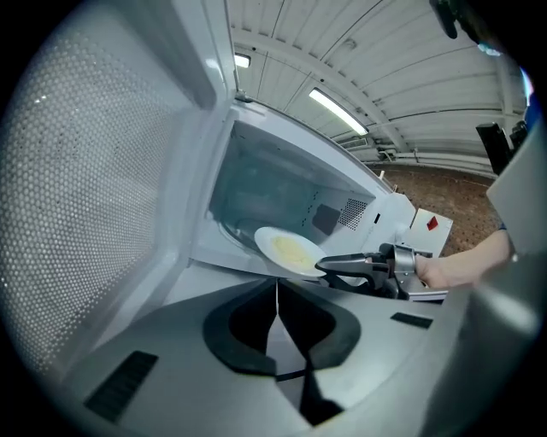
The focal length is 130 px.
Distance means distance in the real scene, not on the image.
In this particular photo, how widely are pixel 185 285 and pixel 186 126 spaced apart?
0.178 meters

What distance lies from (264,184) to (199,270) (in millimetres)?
316

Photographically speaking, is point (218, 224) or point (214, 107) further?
point (218, 224)

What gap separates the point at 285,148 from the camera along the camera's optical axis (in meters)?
0.175

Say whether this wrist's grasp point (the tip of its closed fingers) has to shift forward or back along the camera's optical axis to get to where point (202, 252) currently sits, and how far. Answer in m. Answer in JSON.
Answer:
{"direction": "forward", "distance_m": 0.061}

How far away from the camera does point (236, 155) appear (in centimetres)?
33.5

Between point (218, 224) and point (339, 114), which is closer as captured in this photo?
point (218, 224)

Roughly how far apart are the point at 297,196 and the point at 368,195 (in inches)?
9.80

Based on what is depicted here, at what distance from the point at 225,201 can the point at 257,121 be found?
0.942 feet

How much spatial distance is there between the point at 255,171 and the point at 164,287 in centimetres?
36.8

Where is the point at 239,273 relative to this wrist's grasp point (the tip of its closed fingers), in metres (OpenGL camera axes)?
(-0.068, -0.046, -0.099)

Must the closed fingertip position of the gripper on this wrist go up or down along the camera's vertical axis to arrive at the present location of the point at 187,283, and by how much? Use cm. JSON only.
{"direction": "down", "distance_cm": 3.7}

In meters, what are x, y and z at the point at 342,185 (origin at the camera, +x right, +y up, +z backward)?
(0.166, 0.076, -0.290)

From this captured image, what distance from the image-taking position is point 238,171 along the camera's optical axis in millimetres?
377

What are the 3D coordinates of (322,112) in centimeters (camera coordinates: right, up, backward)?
(104.2, 225.4, -223.7)

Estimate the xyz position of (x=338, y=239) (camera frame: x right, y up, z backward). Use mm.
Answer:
(151, -54, -282)

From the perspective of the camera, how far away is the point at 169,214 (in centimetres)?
9.9

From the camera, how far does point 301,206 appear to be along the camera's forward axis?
45.9 cm

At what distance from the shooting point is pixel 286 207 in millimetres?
452

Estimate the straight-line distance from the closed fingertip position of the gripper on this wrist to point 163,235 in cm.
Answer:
11.6

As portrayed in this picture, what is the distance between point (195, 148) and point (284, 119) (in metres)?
0.114

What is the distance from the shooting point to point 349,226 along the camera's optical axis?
26.2 cm

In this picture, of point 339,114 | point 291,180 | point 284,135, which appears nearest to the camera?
point 284,135

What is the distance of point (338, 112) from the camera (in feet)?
5.275

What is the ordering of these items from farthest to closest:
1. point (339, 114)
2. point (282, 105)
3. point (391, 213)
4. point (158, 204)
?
point (282, 105)
point (339, 114)
point (391, 213)
point (158, 204)

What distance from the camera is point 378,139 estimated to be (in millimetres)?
2091
